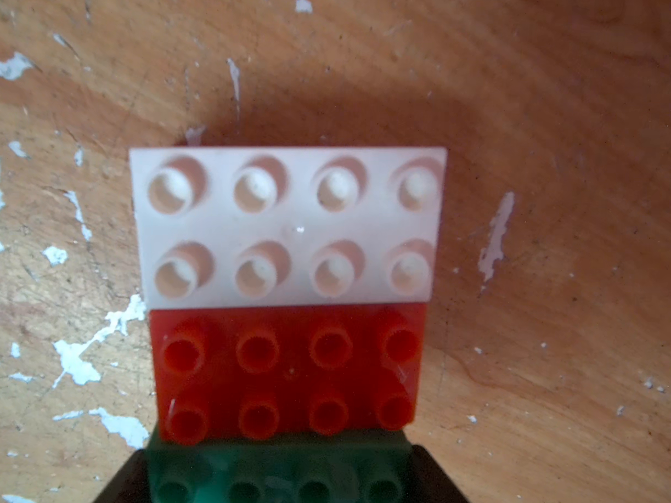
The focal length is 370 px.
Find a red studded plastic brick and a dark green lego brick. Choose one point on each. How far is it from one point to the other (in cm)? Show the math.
Red studded plastic brick: at (260, 373), depth ≈ 8.3 cm
Dark green lego brick: at (297, 495), depth ≈ 8.5 cm
Gap in the image plane ≈ 2.8 cm
Depth gap = 8.5 - 8.3 = 0.2 cm
Distance = √(gap in the image plane² + depth gap²) = √(2.8² + 0.2²) = 2.8 cm
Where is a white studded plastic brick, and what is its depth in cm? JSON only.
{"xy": [267, 227], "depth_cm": 7.6}
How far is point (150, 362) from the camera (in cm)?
12.6
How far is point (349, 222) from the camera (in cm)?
7.7
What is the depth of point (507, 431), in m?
0.14
